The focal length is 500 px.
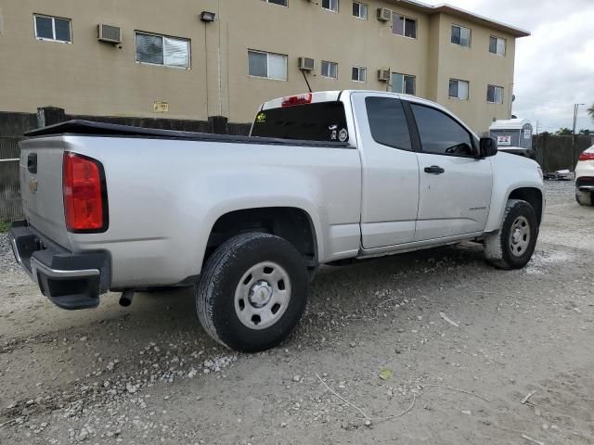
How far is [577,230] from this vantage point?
8531mm

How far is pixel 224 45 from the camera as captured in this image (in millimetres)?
16594

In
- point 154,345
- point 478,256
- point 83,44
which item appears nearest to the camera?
point 154,345

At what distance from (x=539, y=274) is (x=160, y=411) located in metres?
4.47

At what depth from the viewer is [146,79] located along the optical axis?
49.7 ft

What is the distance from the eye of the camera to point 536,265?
597cm

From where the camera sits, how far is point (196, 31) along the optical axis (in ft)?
52.3

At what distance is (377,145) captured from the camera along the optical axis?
4172 mm

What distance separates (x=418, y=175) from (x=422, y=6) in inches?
802

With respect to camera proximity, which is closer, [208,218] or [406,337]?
[208,218]

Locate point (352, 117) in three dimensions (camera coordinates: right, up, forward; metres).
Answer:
(0.46, 0.87, 4.14)

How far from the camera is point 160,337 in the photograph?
3785mm

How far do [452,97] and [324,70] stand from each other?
8.07 m

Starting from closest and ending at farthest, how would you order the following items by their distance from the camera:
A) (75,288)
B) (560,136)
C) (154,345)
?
(75,288)
(154,345)
(560,136)

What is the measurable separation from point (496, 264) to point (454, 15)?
2089 centimetres

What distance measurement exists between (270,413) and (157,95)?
14.2 m

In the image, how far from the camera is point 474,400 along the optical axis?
293cm

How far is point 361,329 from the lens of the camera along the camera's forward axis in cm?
397

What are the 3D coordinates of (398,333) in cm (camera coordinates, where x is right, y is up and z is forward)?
(79, -87, 391)

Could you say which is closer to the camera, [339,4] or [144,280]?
[144,280]

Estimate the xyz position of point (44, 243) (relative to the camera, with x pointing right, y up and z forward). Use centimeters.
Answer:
(-166, -14, 329)

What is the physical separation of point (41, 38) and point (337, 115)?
12.2m

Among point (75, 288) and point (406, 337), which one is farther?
point (406, 337)
